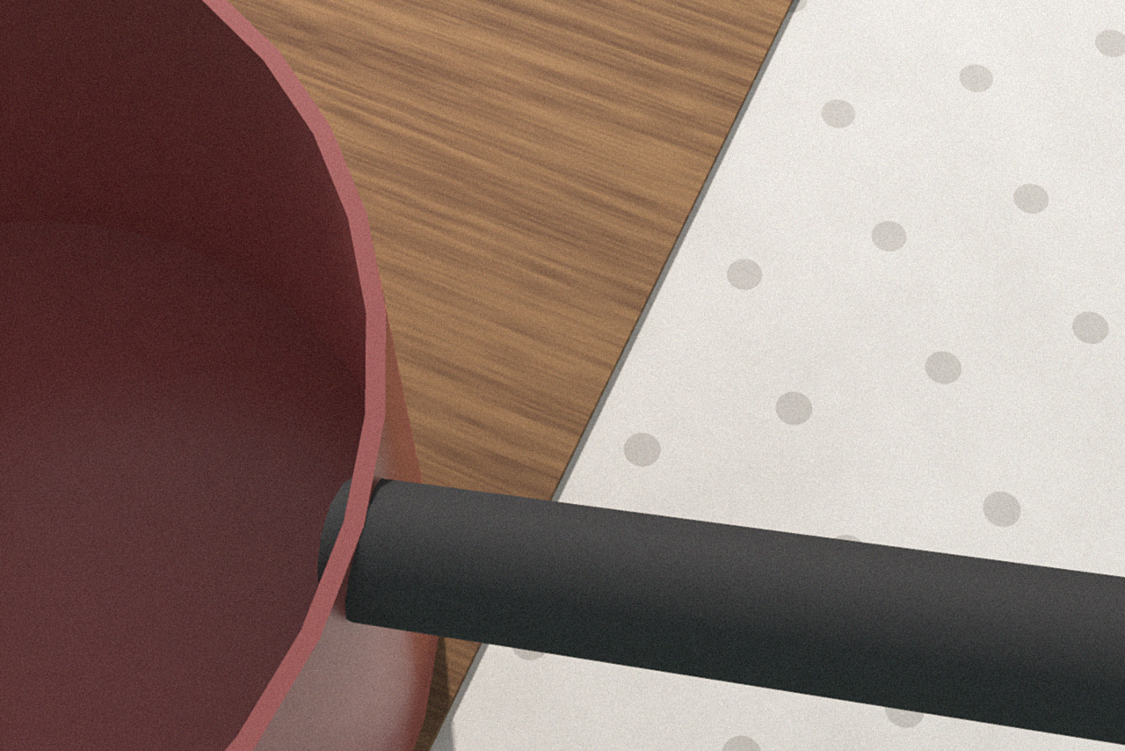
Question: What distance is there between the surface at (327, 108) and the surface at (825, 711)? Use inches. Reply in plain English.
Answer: The estimated distance from the surface at (825, 711) to the surface at (327, 108) is 7.2 inches.

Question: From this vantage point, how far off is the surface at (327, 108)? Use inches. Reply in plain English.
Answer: Looking through the camera, the surface at (327, 108) is about 16.6 inches away.

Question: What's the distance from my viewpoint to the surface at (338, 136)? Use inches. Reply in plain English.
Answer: Relative to the camera, the surface at (338, 136) sits at a depth of 16.5 inches.

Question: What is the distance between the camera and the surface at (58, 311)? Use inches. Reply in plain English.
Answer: The z-distance from the camera to the surface at (58, 311) is 15.6 inches.

